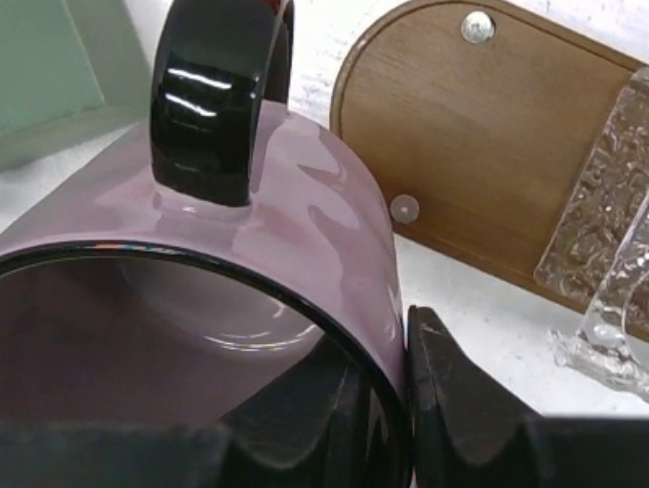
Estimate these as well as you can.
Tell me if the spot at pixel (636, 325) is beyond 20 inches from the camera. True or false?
False
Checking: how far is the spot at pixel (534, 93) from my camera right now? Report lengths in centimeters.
~24.4 centimeters
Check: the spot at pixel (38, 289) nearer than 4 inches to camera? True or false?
False
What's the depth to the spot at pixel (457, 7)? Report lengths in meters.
~0.244 meters
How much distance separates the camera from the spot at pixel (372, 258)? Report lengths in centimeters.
~12.4 centimeters
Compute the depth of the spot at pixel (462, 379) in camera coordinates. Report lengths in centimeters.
~9.5 centimeters
